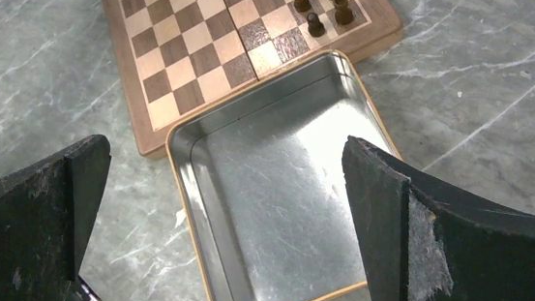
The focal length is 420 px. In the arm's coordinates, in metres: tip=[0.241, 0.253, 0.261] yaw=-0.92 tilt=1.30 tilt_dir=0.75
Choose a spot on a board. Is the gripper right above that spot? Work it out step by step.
Board: at (208, 27)
Spot straight below the gripper: (330, 224)
Error right in the image ≈ -0.111 m
Error up in the image ≈ 0.206 m
Image right, in the arm's axes = (cos(yaw), sin(yaw)) = (cos(-0.92), sin(-0.92)) = (0.606, -0.796)
Image up, in the arm's axes = (-sin(yaw), cos(yaw)) = (0.796, 0.606)
Move = error right × image right + error up × image up = -0.111 × (0.606, -0.796) + 0.206 × (0.796, 0.606) = (0.097, 0.213) m
Goal = tip + move = (0.241, 0.253) + (0.097, 0.213) = (0.338, 0.466) m
Length of the move = √(0.097² + 0.213²) = 0.234 m
Lined up (within 0.02 m)? 0.234 ≥ 0.02, so no
